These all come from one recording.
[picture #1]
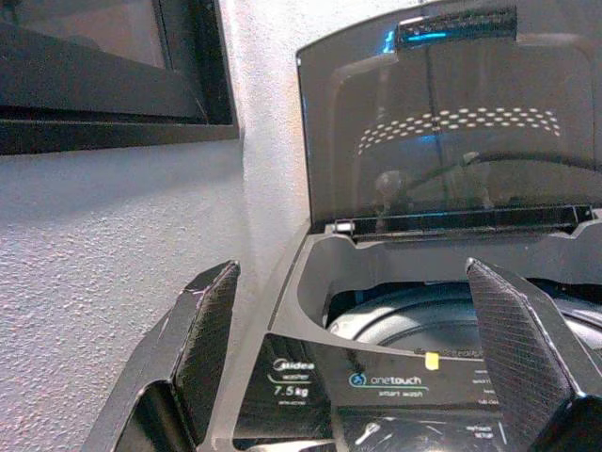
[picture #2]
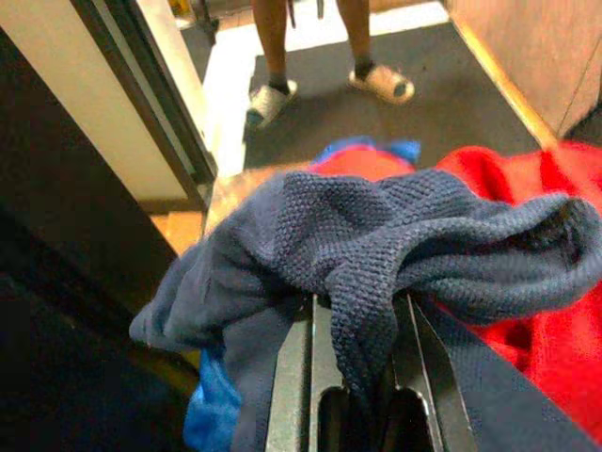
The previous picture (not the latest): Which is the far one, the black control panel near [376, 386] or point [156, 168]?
Point [156, 168].
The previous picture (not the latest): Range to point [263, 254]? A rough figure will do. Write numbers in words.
Eighty-three centimetres.
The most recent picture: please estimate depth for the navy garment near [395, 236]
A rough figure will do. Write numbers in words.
Eight centimetres.
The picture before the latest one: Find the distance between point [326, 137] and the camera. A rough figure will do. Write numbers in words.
Fifty-eight centimetres.
